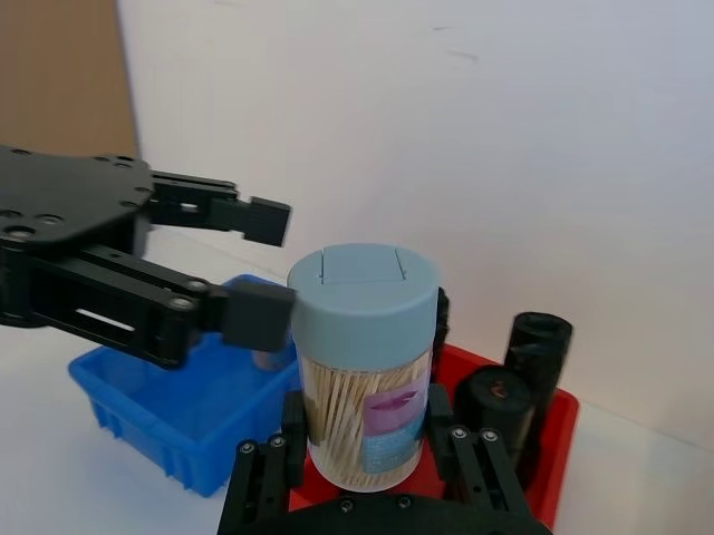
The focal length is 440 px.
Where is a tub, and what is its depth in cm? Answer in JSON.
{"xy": [363, 380], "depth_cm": 12.8}
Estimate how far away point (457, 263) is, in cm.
53.9
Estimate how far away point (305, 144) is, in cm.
59.9
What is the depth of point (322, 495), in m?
0.35
